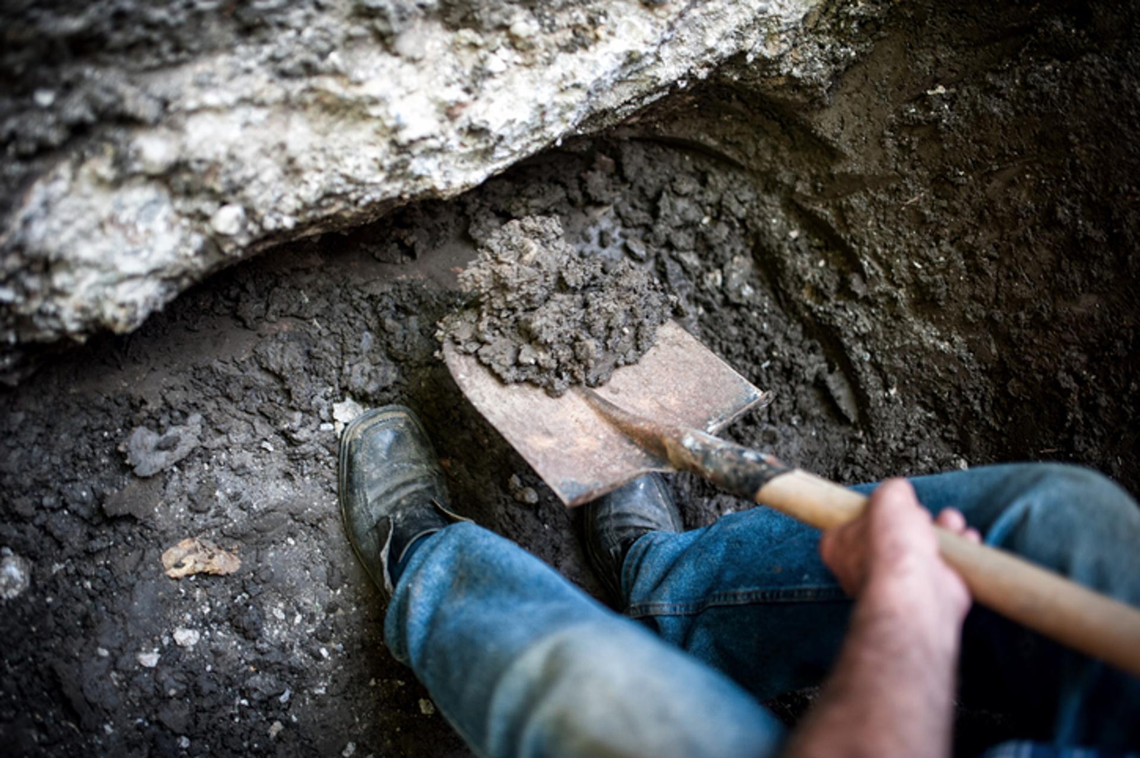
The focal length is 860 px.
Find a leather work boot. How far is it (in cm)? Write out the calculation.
Position in the image: (390, 488)
Endpoints: (388, 406), (390, 597)
Apparent size = sqrt((390 - 388)^2 + (597 - 406)^2) = 191 px
Actual size: about 18.6 cm
Distance from the camera = focal length * actual size / apparent size = 860 * 18.6 / 191 = 83.7 cm
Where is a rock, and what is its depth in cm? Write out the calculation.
Position in the image: (199, 559)
Endpoints: (162, 559), (241, 559)
Apparent size = 241 - 162 = 79 px
Actual size: about 7.2 cm
Distance from the camera = focal length * actual size / apparent size = 860 * 7.2 / 79 = 78.4 cm
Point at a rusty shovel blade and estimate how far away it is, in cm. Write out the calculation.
Position in the image: (587, 431)
Endpoints: (494, 426), (765, 392)
Apparent size = sqrt((765 - 494)^2 + (426 - 392)^2) = 273 px
Actual size: about 24.4 cm
Distance from the camera = focal length * actual size / apparent size = 860 * 24.4 / 273 = 76.9 cm
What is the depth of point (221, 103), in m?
0.579
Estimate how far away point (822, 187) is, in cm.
89.7
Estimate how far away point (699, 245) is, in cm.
95.5
